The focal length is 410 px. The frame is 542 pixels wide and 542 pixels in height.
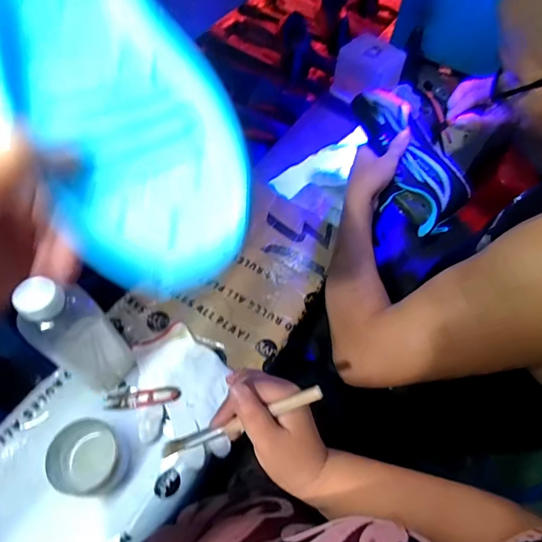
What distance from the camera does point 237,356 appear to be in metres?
0.606

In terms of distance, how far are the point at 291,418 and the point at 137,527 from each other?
0.285 m

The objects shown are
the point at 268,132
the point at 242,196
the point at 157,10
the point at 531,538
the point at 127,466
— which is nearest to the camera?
the point at 242,196

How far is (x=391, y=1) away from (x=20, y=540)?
1596 millimetres

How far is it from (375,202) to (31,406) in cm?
55.4

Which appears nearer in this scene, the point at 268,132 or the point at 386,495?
the point at 386,495

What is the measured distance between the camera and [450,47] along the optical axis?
93.7 cm

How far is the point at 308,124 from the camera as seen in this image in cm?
93.3

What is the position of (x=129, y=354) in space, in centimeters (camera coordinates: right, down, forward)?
(-19.8, 11.8, 57.8)

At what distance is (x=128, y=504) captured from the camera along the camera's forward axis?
501 mm

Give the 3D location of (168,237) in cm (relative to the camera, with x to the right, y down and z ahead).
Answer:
(-4.4, -1.4, 17.6)

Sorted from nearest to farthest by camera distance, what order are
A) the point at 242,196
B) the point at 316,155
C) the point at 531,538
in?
the point at 242,196, the point at 531,538, the point at 316,155

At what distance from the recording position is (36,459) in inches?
20.45

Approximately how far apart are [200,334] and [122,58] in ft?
1.529

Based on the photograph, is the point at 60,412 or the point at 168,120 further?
the point at 60,412

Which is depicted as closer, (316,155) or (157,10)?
(157,10)

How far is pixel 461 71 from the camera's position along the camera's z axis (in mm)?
957

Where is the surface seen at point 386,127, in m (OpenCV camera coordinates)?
(0.176, -0.219, 0.630)

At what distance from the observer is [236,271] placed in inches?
26.77

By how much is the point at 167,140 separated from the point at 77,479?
1.524 ft

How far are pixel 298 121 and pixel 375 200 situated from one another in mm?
415

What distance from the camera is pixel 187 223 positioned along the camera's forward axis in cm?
17.7

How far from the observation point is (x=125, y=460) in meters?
0.518
